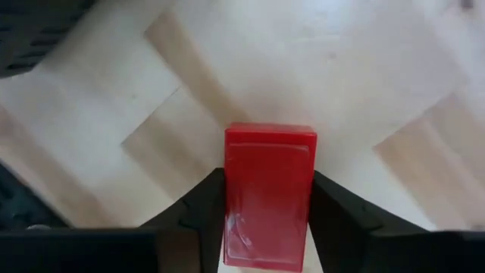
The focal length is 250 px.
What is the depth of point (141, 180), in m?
0.114
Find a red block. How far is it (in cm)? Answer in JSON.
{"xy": [269, 193], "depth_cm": 8.9}
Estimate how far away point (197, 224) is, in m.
0.060
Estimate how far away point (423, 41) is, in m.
0.091
